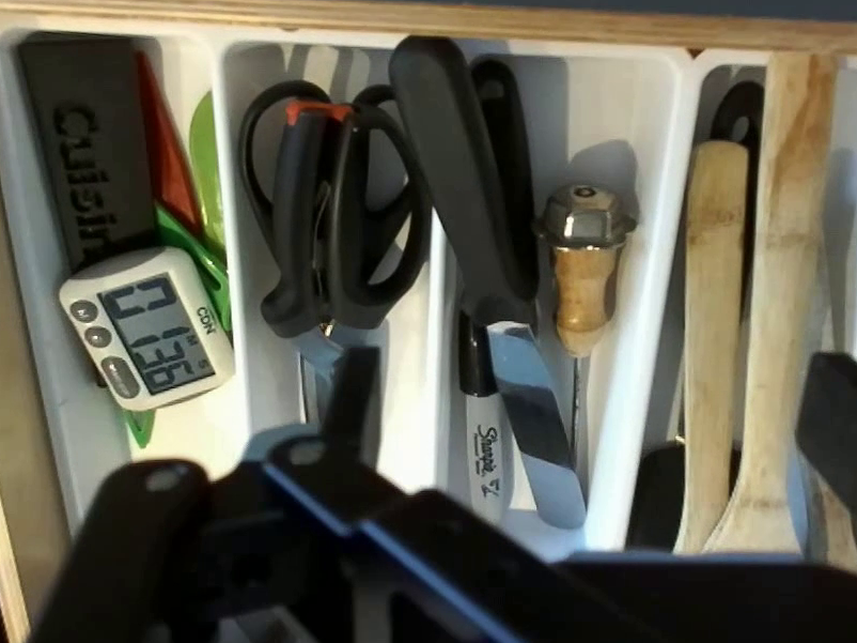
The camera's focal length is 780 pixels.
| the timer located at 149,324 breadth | 0.064 m |
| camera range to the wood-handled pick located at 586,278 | 0.350 m |
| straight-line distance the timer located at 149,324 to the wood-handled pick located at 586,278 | 0.208 m |
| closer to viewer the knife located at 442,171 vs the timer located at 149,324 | the knife |
